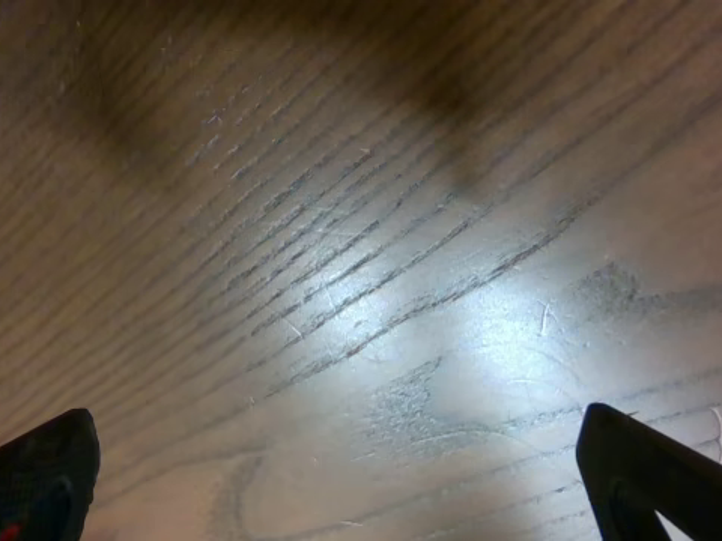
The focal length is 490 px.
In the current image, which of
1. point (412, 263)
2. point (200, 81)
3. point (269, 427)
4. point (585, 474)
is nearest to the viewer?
point (585, 474)

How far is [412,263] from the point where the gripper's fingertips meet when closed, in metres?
0.060

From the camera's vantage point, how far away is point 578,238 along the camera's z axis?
0.133m

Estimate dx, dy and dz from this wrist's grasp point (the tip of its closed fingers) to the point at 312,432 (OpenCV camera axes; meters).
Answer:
(-0.012, 0.021, 0.073)

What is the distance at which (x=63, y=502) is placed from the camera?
0.084 m

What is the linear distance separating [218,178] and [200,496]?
0.423ft

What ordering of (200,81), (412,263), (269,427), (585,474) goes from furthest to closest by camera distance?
1. (269,427)
2. (412,263)
3. (200,81)
4. (585,474)

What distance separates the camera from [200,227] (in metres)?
0.134

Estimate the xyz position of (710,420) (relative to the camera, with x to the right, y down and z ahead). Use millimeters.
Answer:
(112, 48, 162)

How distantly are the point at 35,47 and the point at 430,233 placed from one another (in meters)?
0.109

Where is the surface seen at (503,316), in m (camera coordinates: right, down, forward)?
(0.041, 0.013, 0.145)

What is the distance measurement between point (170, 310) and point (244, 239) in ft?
0.114

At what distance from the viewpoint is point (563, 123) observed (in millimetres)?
120

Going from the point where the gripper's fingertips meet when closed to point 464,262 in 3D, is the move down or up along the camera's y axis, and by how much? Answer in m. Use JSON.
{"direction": "up", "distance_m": 0.037}

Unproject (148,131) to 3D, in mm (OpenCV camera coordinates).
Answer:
(-54, -36, 121)

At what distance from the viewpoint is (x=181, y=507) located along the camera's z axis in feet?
0.619

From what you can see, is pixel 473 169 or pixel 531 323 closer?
pixel 473 169

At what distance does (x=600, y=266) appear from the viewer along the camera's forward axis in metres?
0.137

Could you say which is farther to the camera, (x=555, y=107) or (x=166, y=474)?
(x=166, y=474)

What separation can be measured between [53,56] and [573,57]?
123mm

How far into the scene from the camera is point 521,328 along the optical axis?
5.79 inches

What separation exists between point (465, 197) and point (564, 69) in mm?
37

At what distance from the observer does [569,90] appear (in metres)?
0.116

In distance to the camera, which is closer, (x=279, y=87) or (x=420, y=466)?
(x=279, y=87)

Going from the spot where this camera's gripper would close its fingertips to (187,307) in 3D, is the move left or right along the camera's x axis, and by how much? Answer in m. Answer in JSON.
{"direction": "left", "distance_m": 0.047}

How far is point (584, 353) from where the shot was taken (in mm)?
151

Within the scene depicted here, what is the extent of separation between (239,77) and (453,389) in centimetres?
11.2
